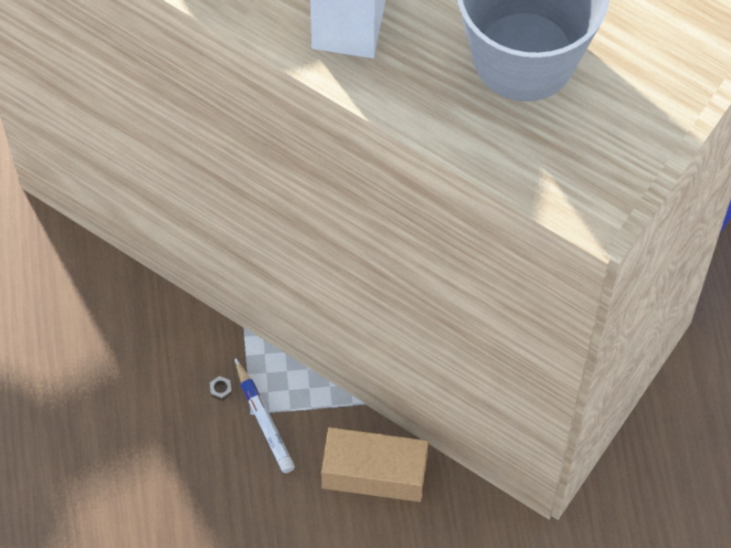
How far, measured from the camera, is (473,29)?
4.570ft

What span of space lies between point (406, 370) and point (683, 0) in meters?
0.40

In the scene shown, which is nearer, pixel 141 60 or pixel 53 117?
pixel 141 60

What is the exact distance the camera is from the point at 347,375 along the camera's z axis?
1.85 meters

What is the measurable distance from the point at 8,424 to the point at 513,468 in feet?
1.31

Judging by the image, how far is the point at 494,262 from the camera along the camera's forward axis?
1510 mm

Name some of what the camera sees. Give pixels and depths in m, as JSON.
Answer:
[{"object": "box", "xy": [374, 464], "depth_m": 1.813}, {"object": "pencil", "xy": [265, 420], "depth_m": 1.857}]

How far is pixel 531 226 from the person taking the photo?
4.712 feet

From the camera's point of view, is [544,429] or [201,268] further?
[201,268]

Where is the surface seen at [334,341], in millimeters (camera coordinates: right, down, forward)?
(-23, 51, 1801)

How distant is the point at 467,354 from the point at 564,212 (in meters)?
0.26

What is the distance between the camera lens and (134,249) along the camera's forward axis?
1908 mm

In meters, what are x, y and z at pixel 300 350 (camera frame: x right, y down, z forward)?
(-0.051, 0.060, 1.864)

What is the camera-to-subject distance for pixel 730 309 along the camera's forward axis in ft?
6.27

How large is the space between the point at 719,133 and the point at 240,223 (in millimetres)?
393

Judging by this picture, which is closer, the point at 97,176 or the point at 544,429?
the point at 544,429

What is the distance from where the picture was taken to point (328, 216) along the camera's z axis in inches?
63.50

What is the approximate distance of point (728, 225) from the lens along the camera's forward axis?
1942 mm
